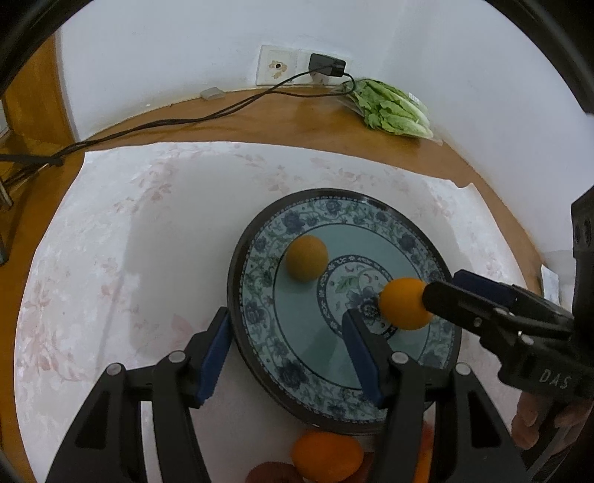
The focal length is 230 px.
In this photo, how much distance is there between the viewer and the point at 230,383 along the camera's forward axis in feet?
0.348

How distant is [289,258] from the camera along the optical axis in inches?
5.34

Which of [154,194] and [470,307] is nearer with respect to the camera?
[470,307]

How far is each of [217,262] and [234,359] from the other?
6.2 cm

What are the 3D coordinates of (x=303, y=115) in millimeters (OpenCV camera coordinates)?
(25, -214, 306)

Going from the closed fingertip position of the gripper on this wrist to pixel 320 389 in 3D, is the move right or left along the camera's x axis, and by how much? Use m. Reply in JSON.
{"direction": "right", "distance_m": 0.018}

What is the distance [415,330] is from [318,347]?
7.7cm

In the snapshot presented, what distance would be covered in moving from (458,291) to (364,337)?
0.061 metres

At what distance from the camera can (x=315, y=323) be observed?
0.429ft

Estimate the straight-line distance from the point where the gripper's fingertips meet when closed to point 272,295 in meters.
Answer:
0.014

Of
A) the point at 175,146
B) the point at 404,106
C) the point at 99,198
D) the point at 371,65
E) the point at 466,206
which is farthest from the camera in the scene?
the point at 371,65

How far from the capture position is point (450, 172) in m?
0.341

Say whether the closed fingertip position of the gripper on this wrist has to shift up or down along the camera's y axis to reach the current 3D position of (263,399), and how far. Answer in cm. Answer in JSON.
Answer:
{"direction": "down", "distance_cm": 4.4}

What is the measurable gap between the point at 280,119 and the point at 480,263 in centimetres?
32.8

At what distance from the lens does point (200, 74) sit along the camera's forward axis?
0.267 metres

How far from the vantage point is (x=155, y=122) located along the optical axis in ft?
0.748

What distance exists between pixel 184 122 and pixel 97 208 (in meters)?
0.169

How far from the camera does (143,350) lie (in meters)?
0.103

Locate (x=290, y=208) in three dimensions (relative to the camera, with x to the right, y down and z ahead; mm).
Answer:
(2, -32, 161)

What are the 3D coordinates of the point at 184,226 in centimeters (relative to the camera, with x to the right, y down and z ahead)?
(-7.4, -2.0, 15.2)

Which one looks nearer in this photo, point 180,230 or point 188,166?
point 180,230

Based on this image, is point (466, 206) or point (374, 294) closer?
point (374, 294)

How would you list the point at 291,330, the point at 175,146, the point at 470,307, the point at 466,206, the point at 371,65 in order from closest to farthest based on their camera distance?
the point at 470,307 → the point at 291,330 → the point at 175,146 → the point at 466,206 → the point at 371,65

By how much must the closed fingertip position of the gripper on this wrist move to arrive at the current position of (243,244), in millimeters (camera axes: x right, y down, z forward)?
(-26, -40, 2)

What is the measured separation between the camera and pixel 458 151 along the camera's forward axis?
17.37 inches

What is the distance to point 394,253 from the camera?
174 millimetres

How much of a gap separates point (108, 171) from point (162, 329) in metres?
0.176
